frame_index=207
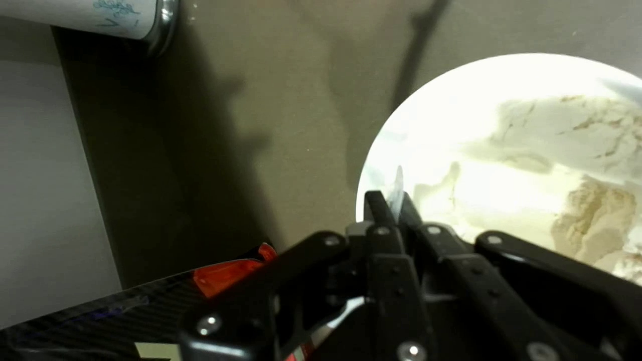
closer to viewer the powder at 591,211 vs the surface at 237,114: The powder at 591,211.
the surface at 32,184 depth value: 44.9 cm.
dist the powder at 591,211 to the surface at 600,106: 4.9 cm.
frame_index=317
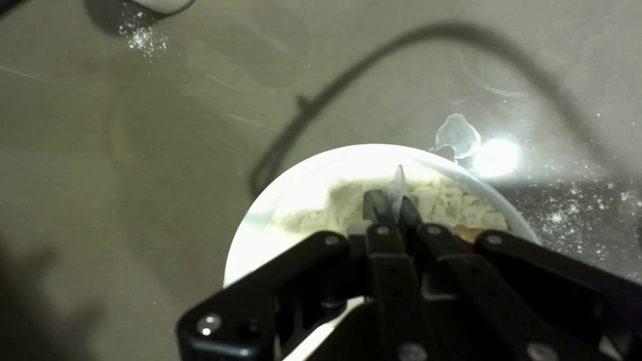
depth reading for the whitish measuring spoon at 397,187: 17.9 cm.
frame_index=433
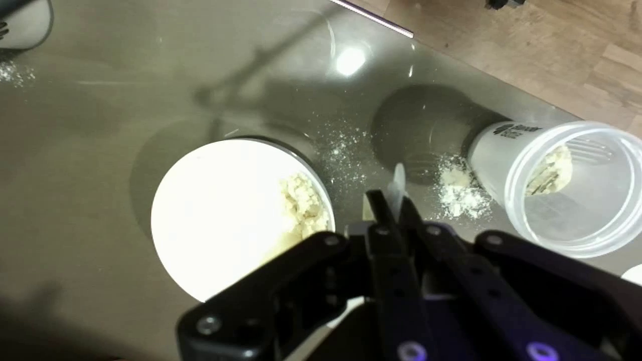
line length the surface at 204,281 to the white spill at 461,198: 26.7 cm.
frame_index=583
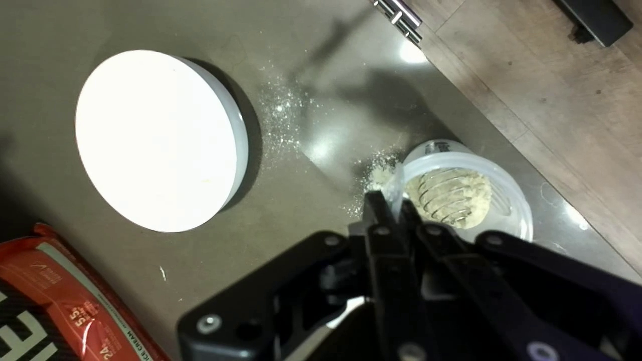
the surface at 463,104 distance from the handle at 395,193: 19.4 cm.
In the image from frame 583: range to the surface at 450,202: 30.0 cm.
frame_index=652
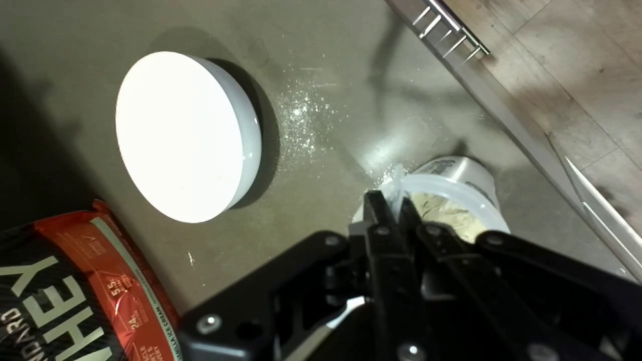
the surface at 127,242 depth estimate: 52.3 cm.
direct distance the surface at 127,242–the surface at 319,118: 35.5 cm.
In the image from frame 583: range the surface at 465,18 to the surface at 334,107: 95.0 cm.
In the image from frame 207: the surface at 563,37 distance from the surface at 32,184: 55.2 cm.
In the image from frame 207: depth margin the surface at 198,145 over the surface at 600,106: 34.2 cm.
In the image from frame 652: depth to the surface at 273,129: 38.1 cm.
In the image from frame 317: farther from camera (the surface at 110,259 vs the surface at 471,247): The surface at 110,259.
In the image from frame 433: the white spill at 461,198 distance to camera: 38.0 cm.
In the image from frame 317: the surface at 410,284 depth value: 9.2 cm.
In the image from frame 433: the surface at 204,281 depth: 34.2 cm.
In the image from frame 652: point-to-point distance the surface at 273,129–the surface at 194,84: 8.6 cm.
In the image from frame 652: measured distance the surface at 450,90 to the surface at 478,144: 4.9 cm.
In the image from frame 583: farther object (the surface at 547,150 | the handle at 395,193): The surface at 547,150.
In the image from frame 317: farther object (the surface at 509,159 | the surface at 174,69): The surface at 174,69.
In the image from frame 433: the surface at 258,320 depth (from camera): 8.7 cm.
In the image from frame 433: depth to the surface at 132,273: 41.7 cm.
